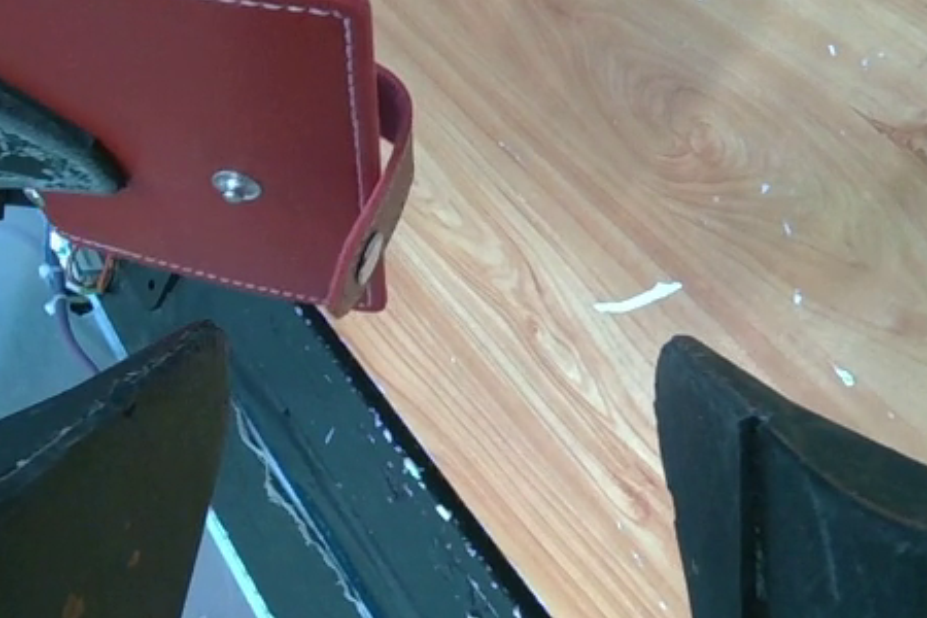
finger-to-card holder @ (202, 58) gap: 0.059 m
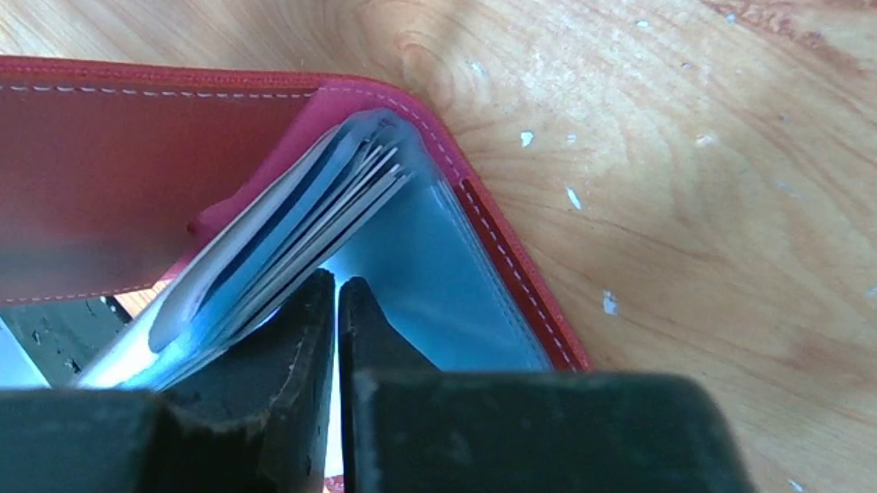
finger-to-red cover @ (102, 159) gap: 0.066 m
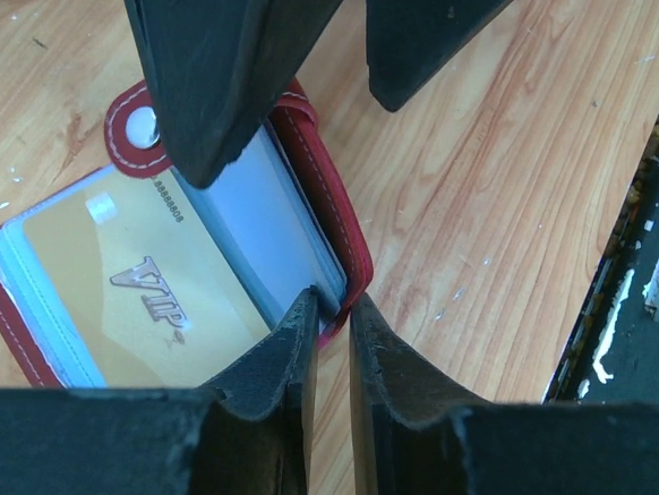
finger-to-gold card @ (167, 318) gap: 0.060 m
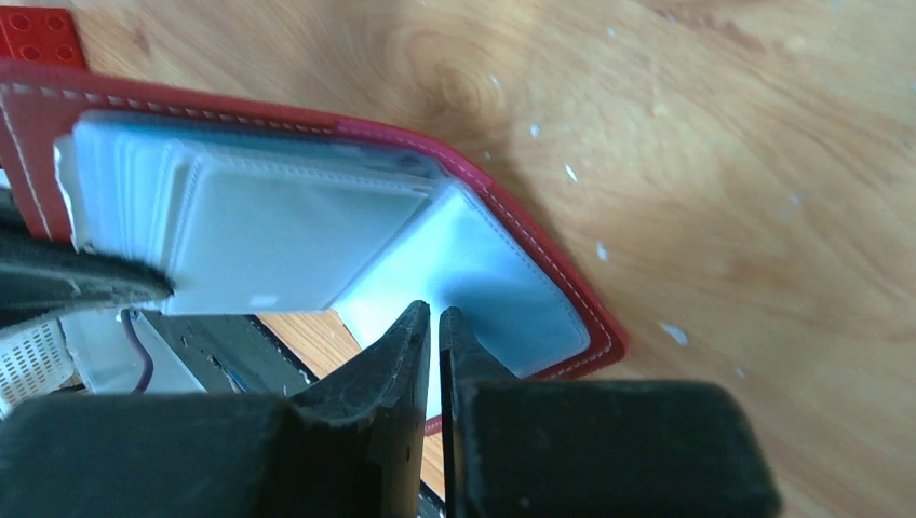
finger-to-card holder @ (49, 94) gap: 0.105 m
